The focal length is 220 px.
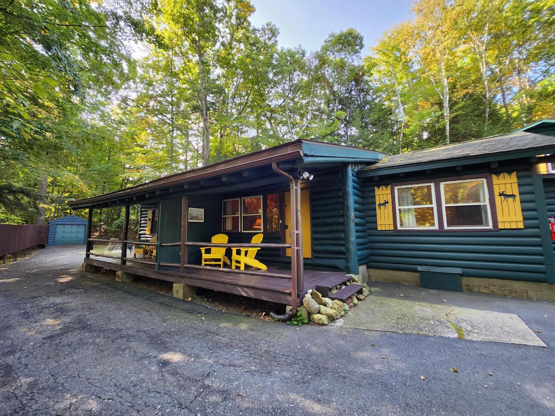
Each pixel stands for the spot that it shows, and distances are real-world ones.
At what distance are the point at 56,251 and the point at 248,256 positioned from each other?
15.9 meters

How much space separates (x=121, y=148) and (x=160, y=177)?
9.60 ft

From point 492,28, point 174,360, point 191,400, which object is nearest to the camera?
point 191,400

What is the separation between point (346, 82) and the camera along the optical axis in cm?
1583

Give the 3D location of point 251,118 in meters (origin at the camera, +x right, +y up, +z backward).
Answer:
(-1.74, 6.04, -14.88)

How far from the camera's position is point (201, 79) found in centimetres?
1273

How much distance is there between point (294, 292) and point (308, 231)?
2.61 metres

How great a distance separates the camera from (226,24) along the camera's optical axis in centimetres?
1304

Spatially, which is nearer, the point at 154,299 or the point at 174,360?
the point at 174,360

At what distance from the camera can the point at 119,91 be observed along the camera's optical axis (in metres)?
12.3

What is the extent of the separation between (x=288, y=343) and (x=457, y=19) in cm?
1902

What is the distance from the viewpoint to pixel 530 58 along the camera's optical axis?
12.1 meters

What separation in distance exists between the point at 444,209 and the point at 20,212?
16.0 meters

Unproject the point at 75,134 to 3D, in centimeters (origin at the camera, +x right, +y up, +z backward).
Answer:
(-754, 275, -828)

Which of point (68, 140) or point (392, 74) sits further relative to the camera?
point (392, 74)

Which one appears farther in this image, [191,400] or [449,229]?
[449,229]

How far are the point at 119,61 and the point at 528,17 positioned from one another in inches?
768

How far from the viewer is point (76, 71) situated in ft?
20.1

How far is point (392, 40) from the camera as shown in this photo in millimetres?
14914

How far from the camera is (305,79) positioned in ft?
48.6

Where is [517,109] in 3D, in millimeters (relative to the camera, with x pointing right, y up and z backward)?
(13715, 5643, -12648)

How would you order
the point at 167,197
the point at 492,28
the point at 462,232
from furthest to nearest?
the point at 492,28, the point at 167,197, the point at 462,232

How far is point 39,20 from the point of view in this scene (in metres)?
5.06
